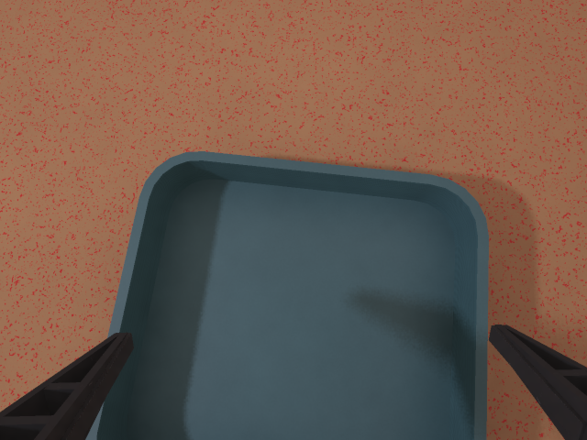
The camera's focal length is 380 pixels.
Point 436,319 and the tray @ 301,305 are 6.0 centimeters apart.
Point 228,195 and point 430,431 are 13.7 centimeters apart.
Point 178,270 and point 466,235 are 13.1 centimeters apart.
Point 454,294 and point 344,305 are 5.0 centimeters apart.
The photo places the tray @ 301,305 at a depth of 17.3 centimeters.
Point 430,431 lies at roughly 15.9 centimeters from the camera.
